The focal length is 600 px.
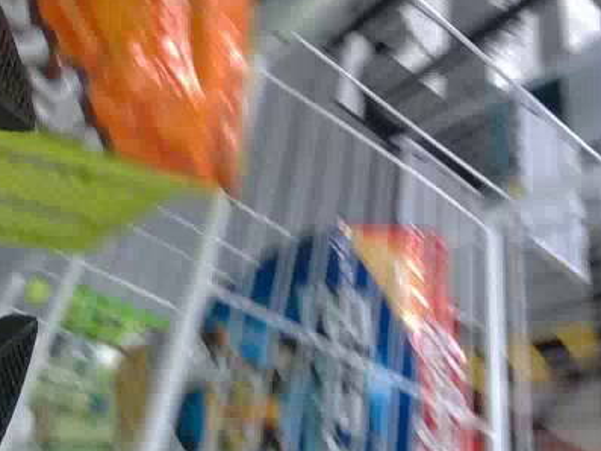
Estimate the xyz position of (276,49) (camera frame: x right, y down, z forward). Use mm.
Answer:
(-17, -119, 399)

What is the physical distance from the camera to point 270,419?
41.9 centimetres

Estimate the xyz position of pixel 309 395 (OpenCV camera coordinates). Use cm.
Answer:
(0.6, 11.8, 41.6)

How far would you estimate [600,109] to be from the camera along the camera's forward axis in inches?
80.85

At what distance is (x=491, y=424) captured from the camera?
16.84 inches

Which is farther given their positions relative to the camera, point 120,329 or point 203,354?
point 120,329

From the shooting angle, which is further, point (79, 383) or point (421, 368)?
point (79, 383)

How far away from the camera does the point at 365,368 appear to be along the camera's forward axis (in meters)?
0.414

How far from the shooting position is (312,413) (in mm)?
408

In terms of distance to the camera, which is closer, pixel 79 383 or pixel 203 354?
pixel 203 354

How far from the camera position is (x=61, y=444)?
0.702m

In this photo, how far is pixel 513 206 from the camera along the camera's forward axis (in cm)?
51.2

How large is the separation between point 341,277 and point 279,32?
7.13 inches

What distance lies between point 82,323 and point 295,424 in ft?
1.489

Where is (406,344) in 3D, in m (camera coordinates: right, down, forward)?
(0.074, 0.084, 0.429)

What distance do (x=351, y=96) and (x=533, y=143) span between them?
66.7cm

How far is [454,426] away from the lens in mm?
414

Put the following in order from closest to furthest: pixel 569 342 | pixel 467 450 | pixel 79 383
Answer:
pixel 467 450 < pixel 79 383 < pixel 569 342

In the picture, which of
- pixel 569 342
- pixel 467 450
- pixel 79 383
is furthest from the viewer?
pixel 569 342

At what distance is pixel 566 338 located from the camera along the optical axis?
5.684 feet

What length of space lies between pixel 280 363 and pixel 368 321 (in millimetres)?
71

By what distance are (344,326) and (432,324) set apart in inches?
2.52

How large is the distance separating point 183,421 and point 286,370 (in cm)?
9.6
